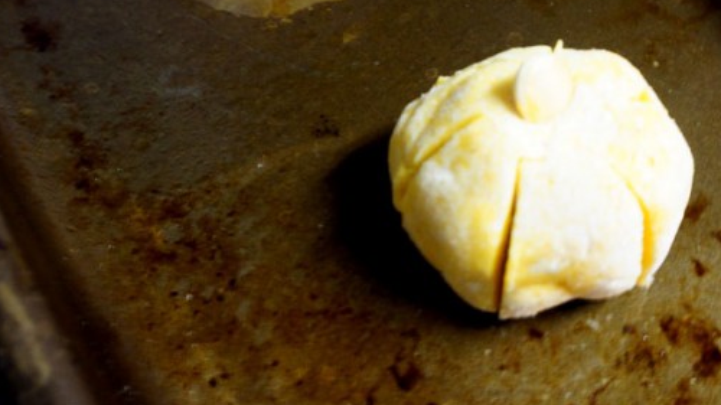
Tell me how far into the scene the scored dough ball seen at [540, 179] sits, measured from the camera.
A) 41.4 cm
B) 23.3 cm
C) 13.2 cm
D) 7.4 cm
-> B
I'd like the distance from the camera to the point at [685, 335].
A) 94.9 cm
B) 24.1 cm
C) 60.1 cm
D) 38.1 cm
-> B
Could you work out the distance between the scored dough ball seen at [540, 179] and the point at [480, 111]?
-> 1.7 cm
How far are the point at [95, 118] and the point at [349, 274] from each other?
A) 13.9 cm
B) 6.4 cm
C) 2.9 cm
D) 30.1 cm
-> B
How far away from the viewer does the point at [95, 118] sit?
A) 27.1 cm
B) 14.3 cm
-> A
What is the depth value of the point at [480, 111]?
A) 11.4 cm
B) 50.8 cm
C) 24.0 cm
-> C
Along the viewing direction, how far away is the point at [349, 274]?
A) 54.2 cm
B) 256.8 cm
C) 117.9 cm
D) 24.9 cm
-> D
